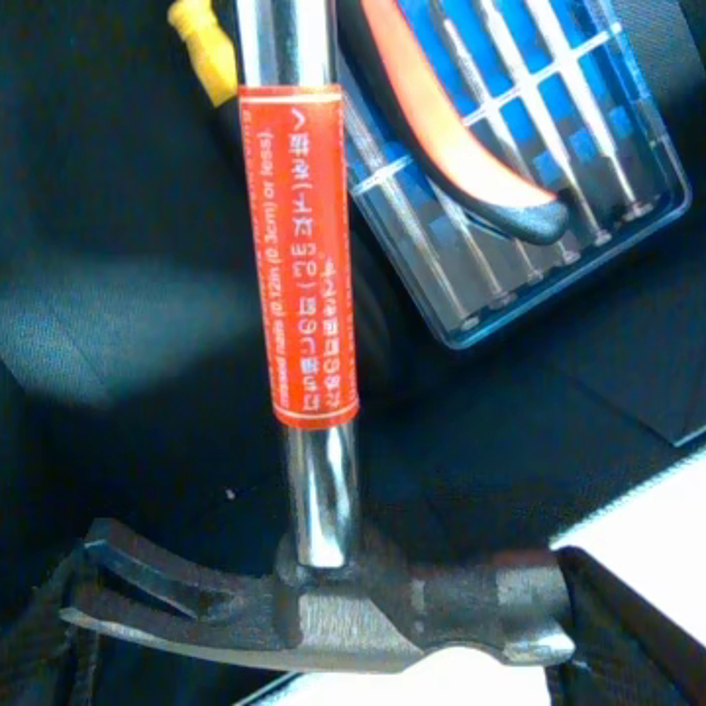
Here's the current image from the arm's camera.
### how long the orange label at (291, 116) in real life
Measure in m. No need to be exact. Reply in plain English.
The estimate for the length of the orange label at (291, 116) is 0.04 meters.

